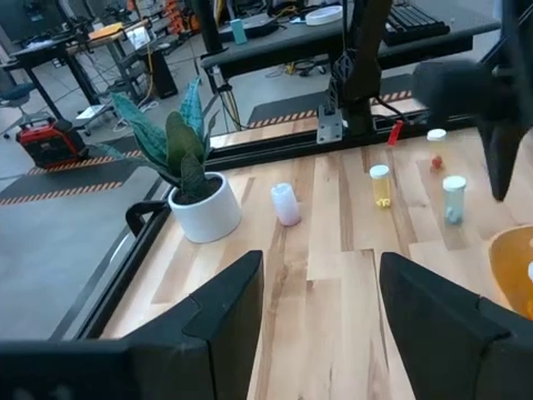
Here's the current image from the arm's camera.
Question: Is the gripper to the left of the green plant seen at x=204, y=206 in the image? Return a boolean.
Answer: false

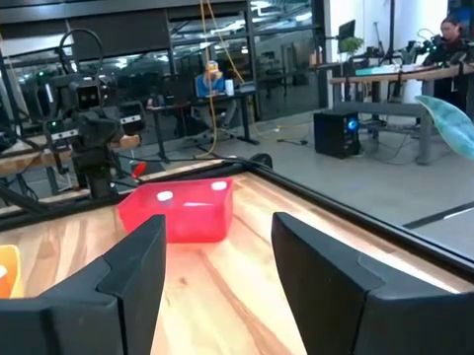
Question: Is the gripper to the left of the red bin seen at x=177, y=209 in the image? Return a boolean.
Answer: false

